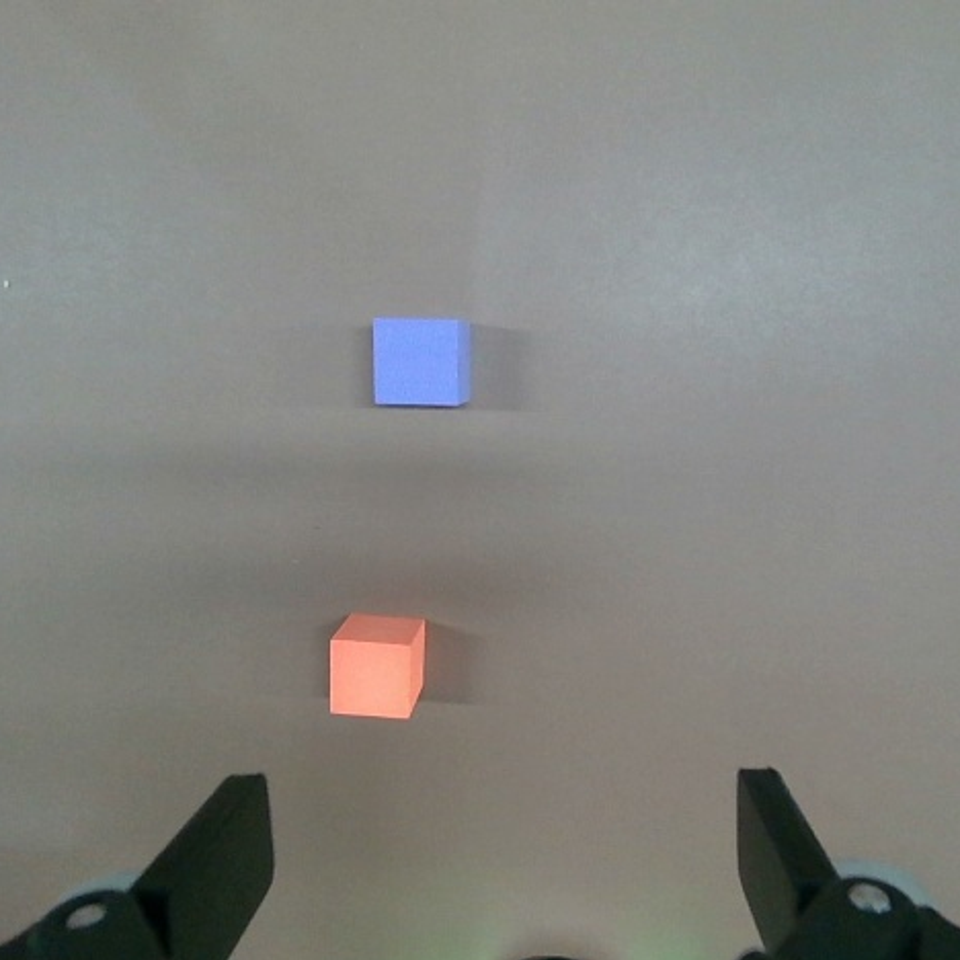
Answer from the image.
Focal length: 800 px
<question>Along the approach axis only, how far from the fingertips to the blue block?
1) 72.7 centimeters
2) 12.8 centimeters
3) 40.8 centimeters
4) 22.9 centimeters</question>
<answer>3) 40.8 centimeters</answer>
<question>The gripper needs to line up with the blue block; what side-to-side move does that take?
1) 8.0 centimeters left
2) 8.0 centimeters right</question>
<answer>1) 8.0 centimeters left</answer>
